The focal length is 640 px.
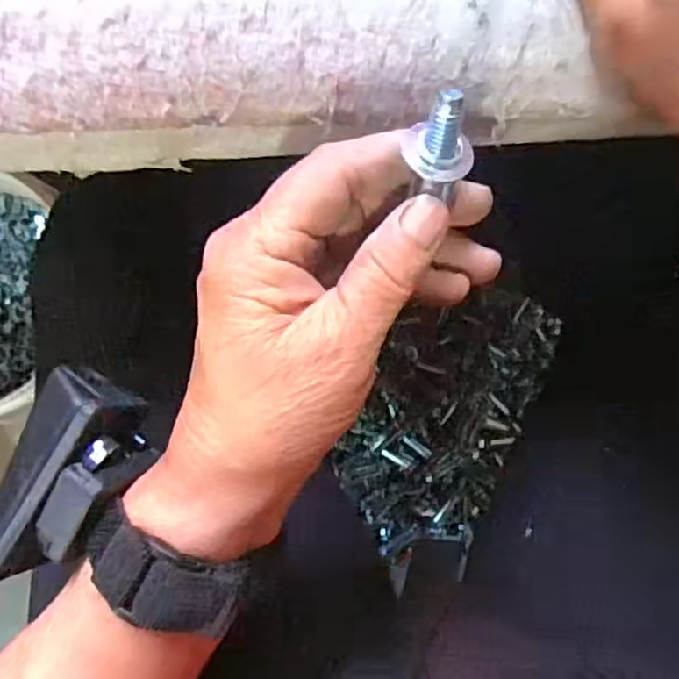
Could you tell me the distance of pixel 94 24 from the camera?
0.694 feet

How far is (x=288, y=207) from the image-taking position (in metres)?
0.184

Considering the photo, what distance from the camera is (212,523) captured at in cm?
19.0

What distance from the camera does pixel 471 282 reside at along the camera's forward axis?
21.8 cm

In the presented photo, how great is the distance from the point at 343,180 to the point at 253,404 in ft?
0.231

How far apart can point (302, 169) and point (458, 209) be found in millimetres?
54

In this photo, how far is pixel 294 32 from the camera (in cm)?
21.9

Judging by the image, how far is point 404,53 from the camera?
22.5 cm

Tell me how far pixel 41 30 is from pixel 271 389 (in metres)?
0.141

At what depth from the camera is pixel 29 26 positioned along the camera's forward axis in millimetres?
209

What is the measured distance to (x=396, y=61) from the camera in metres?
0.225

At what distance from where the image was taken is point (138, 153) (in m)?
0.247

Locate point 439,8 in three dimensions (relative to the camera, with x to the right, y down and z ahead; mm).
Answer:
(35, -115, 226)

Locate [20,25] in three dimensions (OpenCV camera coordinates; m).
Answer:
(-0.102, -0.100, 0.208)

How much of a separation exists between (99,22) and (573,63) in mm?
164

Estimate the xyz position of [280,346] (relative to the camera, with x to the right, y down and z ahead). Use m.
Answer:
(-0.016, 0.002, 0.177)

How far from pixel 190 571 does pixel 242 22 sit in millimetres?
178
